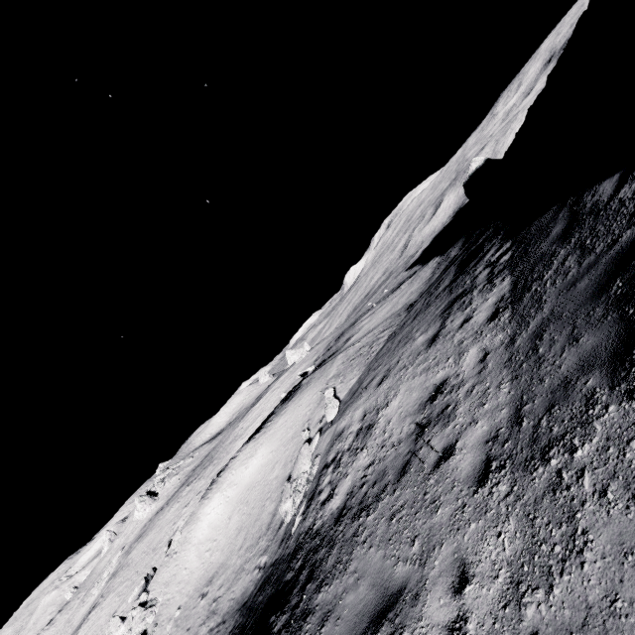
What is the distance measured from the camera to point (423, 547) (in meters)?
4.42

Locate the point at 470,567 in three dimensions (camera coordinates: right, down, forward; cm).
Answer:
(174, 283, 360)

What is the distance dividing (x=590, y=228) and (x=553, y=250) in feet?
3.03

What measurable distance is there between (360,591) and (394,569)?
0.77 m

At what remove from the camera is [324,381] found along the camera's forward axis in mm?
16891

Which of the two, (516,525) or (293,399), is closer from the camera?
(516,525)

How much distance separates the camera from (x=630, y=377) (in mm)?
3260

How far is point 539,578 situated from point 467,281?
8.91 meters

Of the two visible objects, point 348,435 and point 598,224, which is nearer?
point 598,224

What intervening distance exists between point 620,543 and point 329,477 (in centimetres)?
715

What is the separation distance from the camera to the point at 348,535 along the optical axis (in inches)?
250

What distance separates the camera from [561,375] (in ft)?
13.8

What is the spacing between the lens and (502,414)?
4.91 m

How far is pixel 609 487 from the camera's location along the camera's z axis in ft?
9.33

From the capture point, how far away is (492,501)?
3965 mm

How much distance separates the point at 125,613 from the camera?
25609 mm

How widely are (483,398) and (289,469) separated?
395 inches

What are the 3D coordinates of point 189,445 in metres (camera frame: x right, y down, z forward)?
(-26.43, 26.43, 65.31)

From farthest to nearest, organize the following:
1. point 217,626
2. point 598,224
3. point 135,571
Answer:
point 135,571, point 217,626, point 598,224

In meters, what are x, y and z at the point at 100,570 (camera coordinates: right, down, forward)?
(-32.33, 37.65, 47.34)

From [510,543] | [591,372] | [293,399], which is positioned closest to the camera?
[510,543]

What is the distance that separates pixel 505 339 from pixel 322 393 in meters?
10.8

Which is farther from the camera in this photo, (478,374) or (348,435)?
(348,435)
